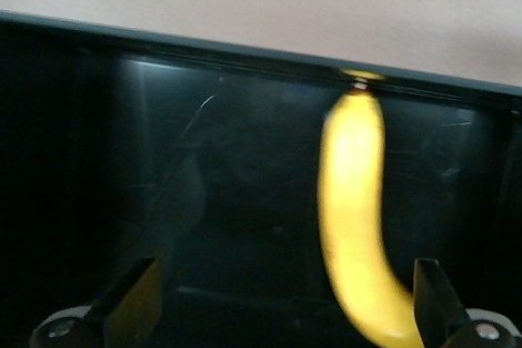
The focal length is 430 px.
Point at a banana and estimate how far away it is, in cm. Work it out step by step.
Pixel: (375, 302)
Endpoints: (337, 102), (382, 347)
Size in pixels = √((382 - 337)² + (347 - 102)²) = 249 px
Actual size ≈ 15.8 cm
Distance = focal length × actual size / size in pixels = 430 × 15.8 / 249 = 27.3 cm
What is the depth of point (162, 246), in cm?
30.1
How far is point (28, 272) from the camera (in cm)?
25.9
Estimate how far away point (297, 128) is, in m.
0.293
